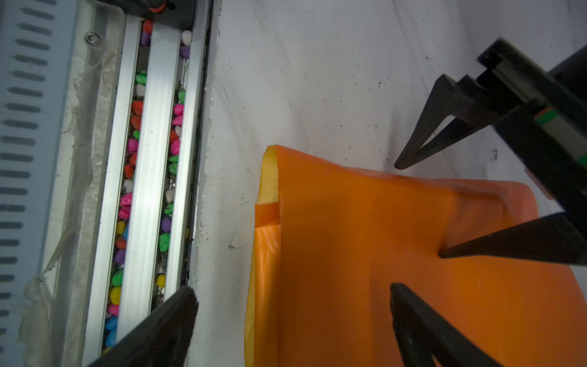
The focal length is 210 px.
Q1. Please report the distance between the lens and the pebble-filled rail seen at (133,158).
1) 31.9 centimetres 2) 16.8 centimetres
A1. 2)

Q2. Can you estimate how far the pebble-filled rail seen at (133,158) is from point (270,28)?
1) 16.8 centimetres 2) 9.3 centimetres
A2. 1)

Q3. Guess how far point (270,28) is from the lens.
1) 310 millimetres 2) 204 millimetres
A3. 2)

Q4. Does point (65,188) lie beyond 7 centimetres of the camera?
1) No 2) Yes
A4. 2)

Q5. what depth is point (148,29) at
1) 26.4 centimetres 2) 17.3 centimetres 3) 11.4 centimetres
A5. 2)

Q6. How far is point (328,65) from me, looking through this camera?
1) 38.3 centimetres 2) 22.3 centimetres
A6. 2)

